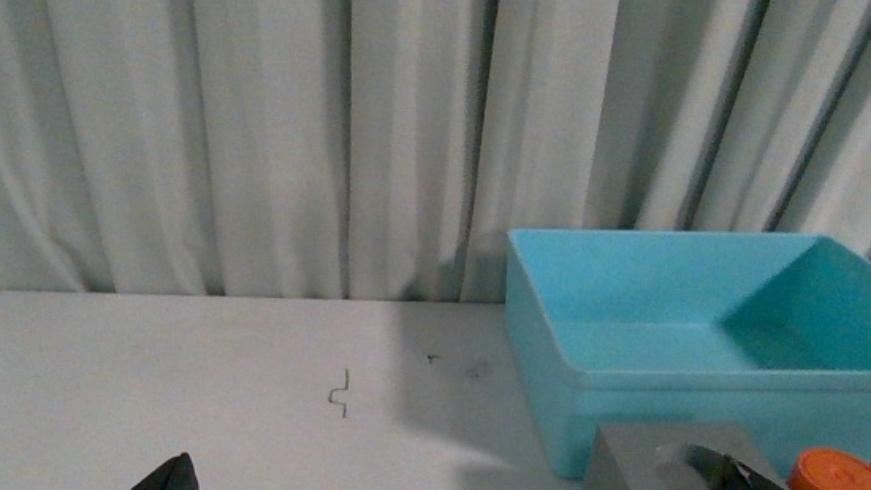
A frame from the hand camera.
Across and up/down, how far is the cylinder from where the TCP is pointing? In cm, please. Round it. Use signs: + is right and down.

[25, 18]

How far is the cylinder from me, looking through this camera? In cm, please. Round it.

35

